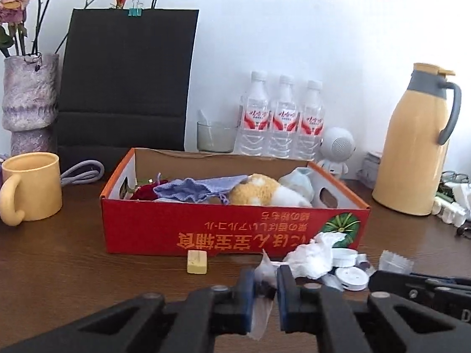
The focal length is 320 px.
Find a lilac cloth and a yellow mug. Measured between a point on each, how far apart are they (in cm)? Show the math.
Lilac cloth: pixel (190, 190), depth ≈ 37.9 cm
Yellow mug: pixel (31, 194), depth ≈ 34.5 cm
Difference across the image ≈ 23.0 cm
Depth difference = 37.9 - 34.5 = 3.4 cm
Straight-line distance = sqrt(difference across the image^2 + depth difference^2) = sqrt(23.0^2 + 3.4^2) = 23.2 cm
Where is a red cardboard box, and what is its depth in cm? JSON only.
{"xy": [157, 226], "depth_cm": 33.4}
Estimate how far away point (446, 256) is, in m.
0.453
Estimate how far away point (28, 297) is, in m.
0.232
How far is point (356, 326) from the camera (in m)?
0.076
